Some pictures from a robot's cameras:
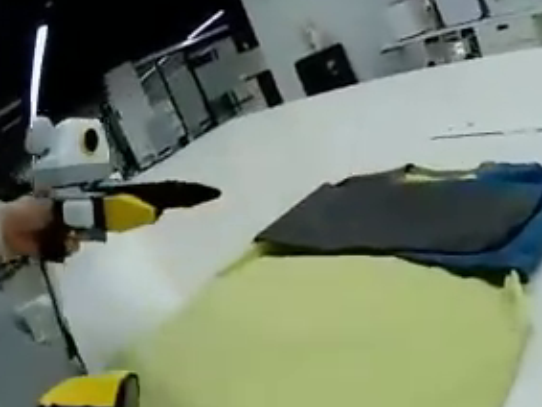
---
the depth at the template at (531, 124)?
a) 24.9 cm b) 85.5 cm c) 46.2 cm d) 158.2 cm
c
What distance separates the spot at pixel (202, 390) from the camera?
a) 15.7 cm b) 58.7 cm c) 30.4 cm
c
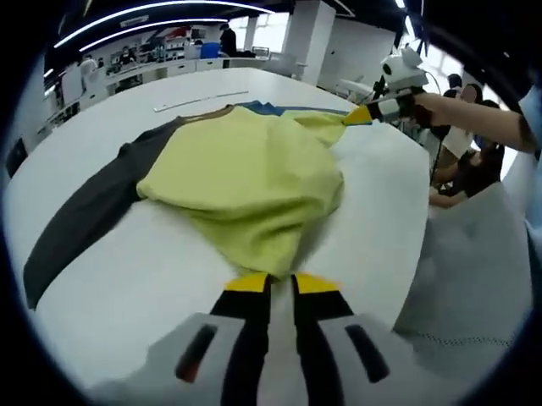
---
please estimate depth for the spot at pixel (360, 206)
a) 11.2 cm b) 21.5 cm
b
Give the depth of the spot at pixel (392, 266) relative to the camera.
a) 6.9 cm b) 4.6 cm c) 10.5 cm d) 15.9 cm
d
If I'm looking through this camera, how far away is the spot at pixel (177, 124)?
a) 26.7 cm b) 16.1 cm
a
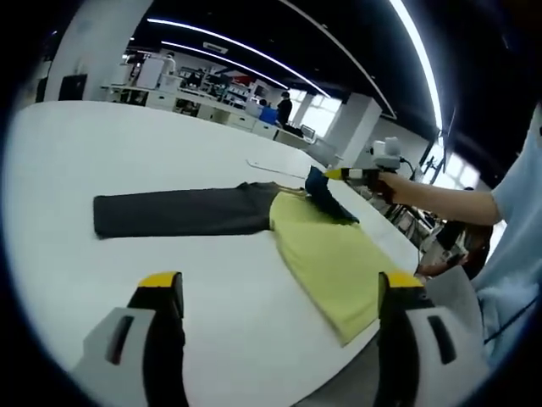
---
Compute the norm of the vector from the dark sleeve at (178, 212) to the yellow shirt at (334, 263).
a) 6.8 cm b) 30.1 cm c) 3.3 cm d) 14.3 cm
b
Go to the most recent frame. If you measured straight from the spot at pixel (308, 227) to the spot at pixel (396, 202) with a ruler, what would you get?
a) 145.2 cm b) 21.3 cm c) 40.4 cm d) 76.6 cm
b
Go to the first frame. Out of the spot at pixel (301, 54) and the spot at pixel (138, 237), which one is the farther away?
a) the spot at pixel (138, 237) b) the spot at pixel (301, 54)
b
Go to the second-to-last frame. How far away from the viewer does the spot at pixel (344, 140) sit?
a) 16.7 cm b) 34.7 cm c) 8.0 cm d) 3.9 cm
b
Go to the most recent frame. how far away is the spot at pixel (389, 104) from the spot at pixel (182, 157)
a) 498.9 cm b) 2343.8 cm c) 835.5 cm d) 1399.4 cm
a
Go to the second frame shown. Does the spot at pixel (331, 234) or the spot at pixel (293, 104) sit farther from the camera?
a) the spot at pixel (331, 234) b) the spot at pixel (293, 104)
b
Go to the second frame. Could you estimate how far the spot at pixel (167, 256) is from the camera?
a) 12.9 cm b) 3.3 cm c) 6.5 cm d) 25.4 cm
a
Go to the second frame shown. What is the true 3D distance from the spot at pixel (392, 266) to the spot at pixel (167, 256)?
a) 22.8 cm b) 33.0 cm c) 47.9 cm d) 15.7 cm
a
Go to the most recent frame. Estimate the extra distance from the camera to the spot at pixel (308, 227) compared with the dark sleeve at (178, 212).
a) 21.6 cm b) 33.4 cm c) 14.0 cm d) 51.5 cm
c
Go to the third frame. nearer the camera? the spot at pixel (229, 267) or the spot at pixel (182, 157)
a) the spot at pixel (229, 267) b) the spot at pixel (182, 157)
a
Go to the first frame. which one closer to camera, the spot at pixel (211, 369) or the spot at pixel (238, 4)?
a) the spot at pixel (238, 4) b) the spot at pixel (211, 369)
b
